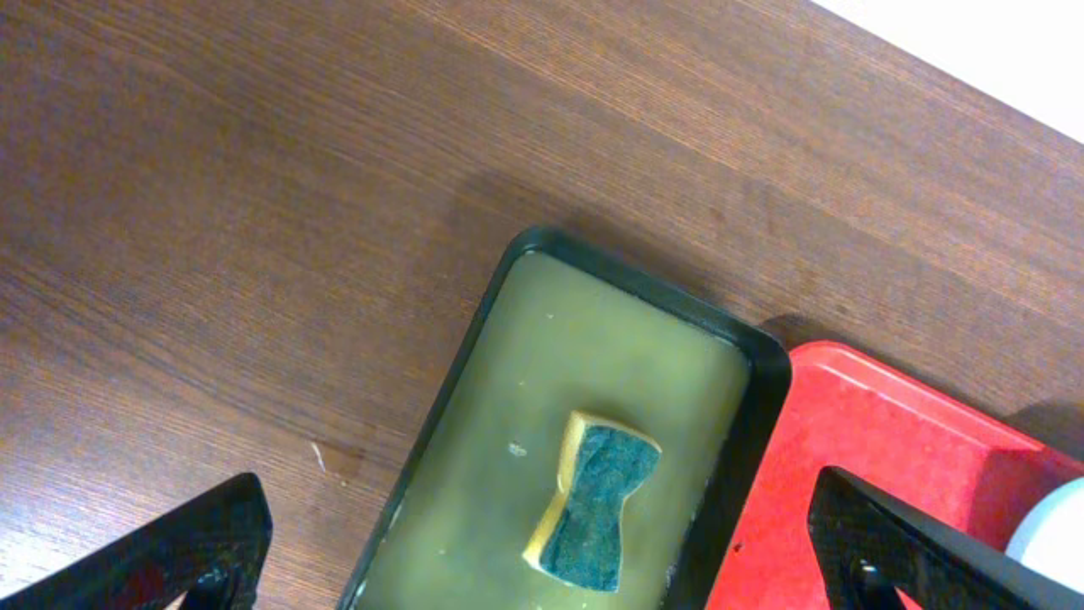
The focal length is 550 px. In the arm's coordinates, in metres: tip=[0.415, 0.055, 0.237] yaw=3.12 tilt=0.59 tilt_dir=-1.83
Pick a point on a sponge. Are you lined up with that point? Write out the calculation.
Sponge: at (612, 456)
Spot straight below the gripper: (477, 406)
Gap right in the image ≈ 0.078 m
Gap up in the image ≈ -0.027 m
Image right, in the arm's axes = (cos(yaw), sin(yaw)) = (cos(3.12), sin(3.12)) = (-1.000, 0.022)
Image up, in the arm's axes = (-sin(yaw), cos(yaw)) = (-0.022, -1.000)
Move = gap right · image right + gap up · image up = 0.078 · (-1.000, 0.022) + (-0.027) · (-0.022, -1.000) = (-0.077, 0.029) m
New position = tip + move = (0.415, 0.055) + (-0.077, 0.029) = (0.338, 0.084) m
Length of the move = √((-0.077)² + 0.029²) = 0.082 m
Lined up (within 0.02 m)? 0.082 ≥ 0.02, so no
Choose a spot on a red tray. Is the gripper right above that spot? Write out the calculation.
Red tray: at (868, 422)
Spot straight below the gripper: (477, 406)
Gap right in the image ≈ 0.269 m
Gap up in the image ≈ -0.012 m
Image right, in the arm's axes = (cos(yaw), sin(yaw)) = (cos(3.12), sin(3.12)) = (-1.000, 0.022)
Image up, in the arm's axes = (-sin(yaw), cos(yaw)) = (-0.022, -1.000)
Move = gap right · image right + gap up · image up = 0.269 · (-1.000, 0.022) + (-0.012) · (-0.022, -1.000) = (-0.269, 0.018) m
New position = tip + move = (0.415, 0.055) + (-0.269, 0.018) = (0.146, 0.073) m
Length of the move = √((-0.269)² + 0.018²) = 0.270 m
Lined up (within 0.02 m)? 0.270 ≥ 0.02, so no
